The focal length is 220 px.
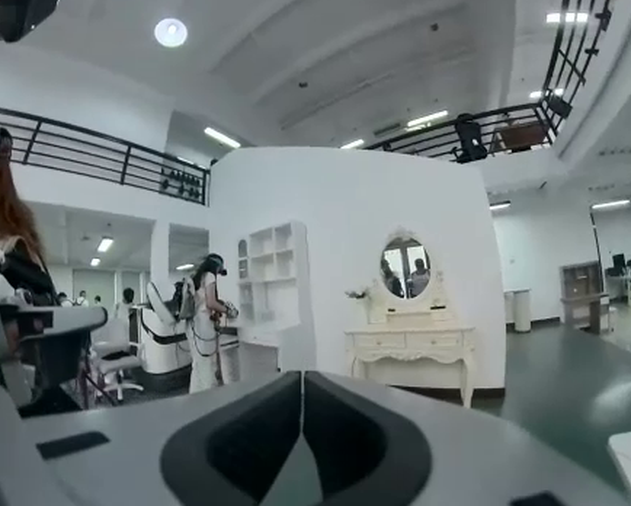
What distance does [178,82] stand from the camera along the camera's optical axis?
366.6cm

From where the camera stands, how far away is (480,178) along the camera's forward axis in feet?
5.715

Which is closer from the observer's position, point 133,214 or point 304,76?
point 133,214

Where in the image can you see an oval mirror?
[404,268]

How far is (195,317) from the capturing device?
1806 millimetres

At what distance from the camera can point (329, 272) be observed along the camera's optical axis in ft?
7.958

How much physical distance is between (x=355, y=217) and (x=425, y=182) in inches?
31.02

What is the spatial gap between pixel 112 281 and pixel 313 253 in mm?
7971

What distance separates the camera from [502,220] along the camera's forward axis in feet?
11.470

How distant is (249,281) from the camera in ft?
8.869

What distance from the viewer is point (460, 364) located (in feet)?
5.407

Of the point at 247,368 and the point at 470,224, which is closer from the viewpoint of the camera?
the point at 470,224

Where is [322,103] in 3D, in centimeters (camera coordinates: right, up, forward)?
(22.7, 428.5, 568.5)

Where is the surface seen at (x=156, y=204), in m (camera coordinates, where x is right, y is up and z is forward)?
(-2.514, 0.800, 2.976)

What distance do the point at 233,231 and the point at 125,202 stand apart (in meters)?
1.735

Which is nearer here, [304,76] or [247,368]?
[247,368]

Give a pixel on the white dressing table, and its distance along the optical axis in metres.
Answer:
(410, 345), 1.501 metres

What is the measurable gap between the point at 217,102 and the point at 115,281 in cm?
681.0

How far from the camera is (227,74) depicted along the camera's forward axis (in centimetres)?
439.4
